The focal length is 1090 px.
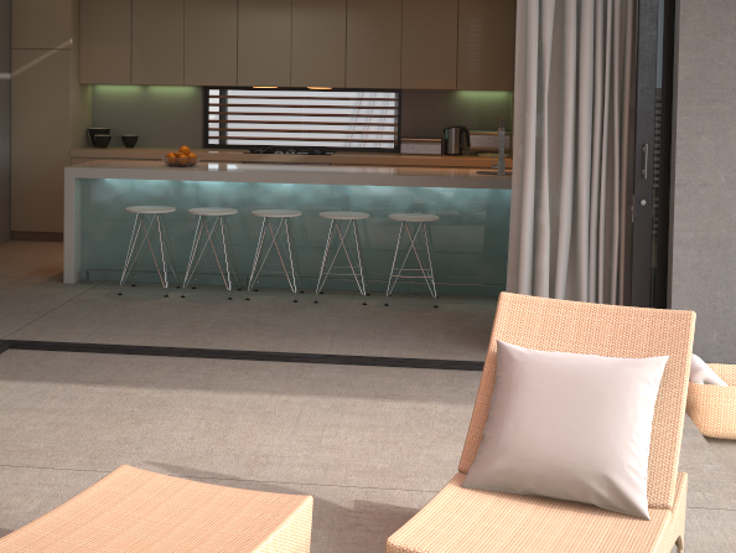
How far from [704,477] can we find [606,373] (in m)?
1.23

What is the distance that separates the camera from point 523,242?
6333 millimetres

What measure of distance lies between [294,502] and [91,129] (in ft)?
25.9

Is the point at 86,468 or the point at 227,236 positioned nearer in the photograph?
the point at 86,468

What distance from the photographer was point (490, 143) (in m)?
10.5

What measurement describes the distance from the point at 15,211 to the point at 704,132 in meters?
6.99

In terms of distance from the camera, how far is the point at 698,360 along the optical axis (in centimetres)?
584

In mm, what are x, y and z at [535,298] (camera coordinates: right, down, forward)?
(616, 75, 4117)

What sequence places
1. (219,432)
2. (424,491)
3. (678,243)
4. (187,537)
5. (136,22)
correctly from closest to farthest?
(187,537) → (424,491) → (219,432) → (678,243) → (136,22)

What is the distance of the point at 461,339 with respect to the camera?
22.8 ft

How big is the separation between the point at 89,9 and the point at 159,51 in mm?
806

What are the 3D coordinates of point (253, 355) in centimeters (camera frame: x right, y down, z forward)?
(-66, 45, 641)

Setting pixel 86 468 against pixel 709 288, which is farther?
pixel 709 288

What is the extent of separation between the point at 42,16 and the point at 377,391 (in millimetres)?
6144

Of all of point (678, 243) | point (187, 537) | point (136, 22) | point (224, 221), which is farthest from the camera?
point (136, 22)

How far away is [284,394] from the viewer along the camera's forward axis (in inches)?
225

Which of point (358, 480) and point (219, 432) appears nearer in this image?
point (358, 480)

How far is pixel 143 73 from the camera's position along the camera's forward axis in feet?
34.1

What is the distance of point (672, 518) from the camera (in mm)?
3654

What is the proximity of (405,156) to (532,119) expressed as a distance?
4047 mm

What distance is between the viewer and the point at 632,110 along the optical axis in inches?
246

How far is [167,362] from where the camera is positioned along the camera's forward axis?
6282mm

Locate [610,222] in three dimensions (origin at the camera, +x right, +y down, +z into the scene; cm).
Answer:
(139, -32, 638)
